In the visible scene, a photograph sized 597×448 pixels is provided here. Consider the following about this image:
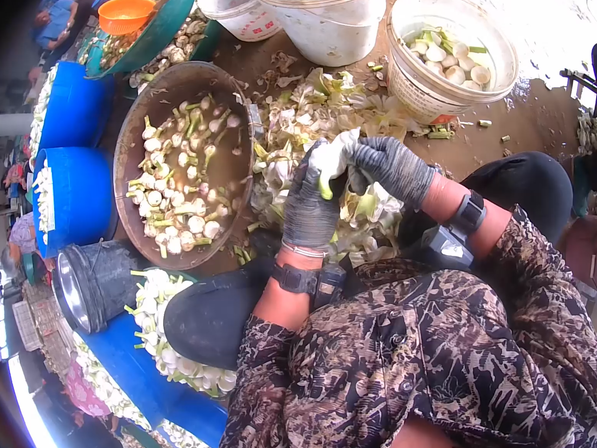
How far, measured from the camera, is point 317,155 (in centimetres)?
29.1

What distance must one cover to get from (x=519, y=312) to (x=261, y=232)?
65.9 cm

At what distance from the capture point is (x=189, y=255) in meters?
0.69

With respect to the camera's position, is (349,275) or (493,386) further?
(349,275)

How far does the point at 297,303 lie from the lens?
1.095 feet

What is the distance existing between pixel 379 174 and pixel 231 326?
326 millimetres

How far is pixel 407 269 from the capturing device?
1.053 feet

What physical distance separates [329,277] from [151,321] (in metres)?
0.73

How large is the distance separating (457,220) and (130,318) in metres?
1.00

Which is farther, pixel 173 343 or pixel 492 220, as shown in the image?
pixel 173 343

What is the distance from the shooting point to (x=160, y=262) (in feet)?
2.21

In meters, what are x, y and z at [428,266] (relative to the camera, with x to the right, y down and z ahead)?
(0.198, 0.065, 0.320)

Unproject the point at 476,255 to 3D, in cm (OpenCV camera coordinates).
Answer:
(21.7, 3.8, 22.9)

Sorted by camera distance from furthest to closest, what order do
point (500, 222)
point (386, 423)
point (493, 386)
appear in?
point (500, 222) > point (386, 423) > point (493, 386)

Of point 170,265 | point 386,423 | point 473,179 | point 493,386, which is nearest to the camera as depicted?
point 493,386

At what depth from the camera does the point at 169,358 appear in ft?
1.93

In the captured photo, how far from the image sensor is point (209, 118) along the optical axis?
668 mm

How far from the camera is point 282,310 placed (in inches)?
12.74

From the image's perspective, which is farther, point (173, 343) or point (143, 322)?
point (143, 322)

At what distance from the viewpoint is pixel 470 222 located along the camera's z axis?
0.730 ft

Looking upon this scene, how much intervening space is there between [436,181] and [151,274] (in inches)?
32.42

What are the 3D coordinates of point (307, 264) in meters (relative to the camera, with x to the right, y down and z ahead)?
(0.013, 0.058, 0.333)

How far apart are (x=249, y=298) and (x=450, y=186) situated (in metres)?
0.37
